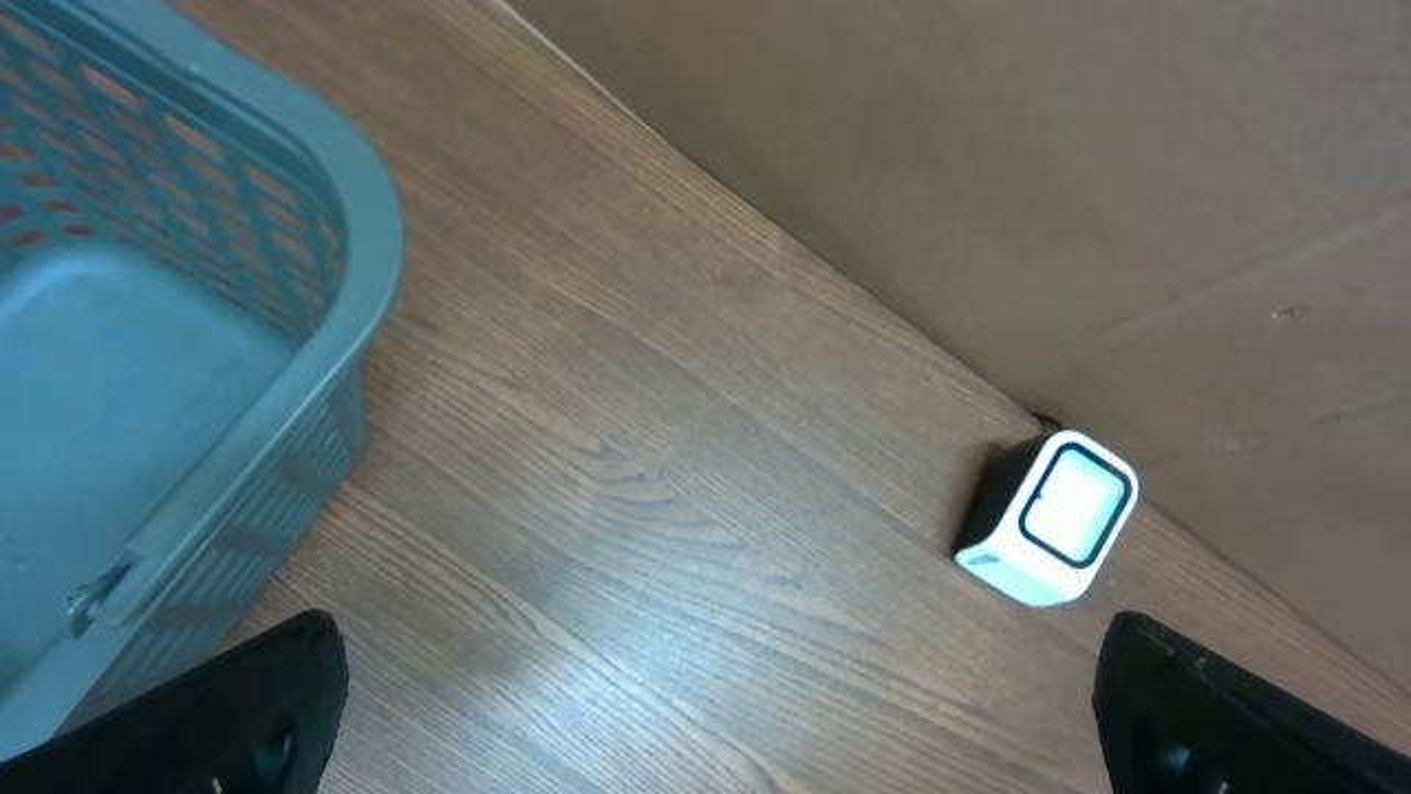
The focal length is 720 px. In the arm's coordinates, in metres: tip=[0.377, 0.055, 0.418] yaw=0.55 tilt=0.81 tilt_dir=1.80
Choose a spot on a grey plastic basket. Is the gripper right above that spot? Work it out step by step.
Grey plastic basket: at (203, 212)
Going straight down, the gripper lands at: (506, 627)
Gap right in the image ~ -0.172 m
Gap up in the image ~ 0.194 m
Image right, in the arm's axes = (cos(yaw), sin(yaw)) = (cos(0.55), sin(0.55)) = (0.853, 0.523)
Image up, in the arm's axes = (-sin(yaw), cos(yaw)) = (-0.523, 0.853)
Move = gap right * image right + gap up * image up = -0.172 * (0.853, 0.523) + 0.194 * (-0.523, 0.853) = (-0.248, 0.076) m
New position = tip + move = (0.377, 0.055) + (-0.248, 0.076) = (0.129, 0.131) m
Length of the move = sqrt((-0.248)**2 + 0.076**2) = 0.259 m
Lined up (within 0.02 m)? 0.259 >= 0.02, so no
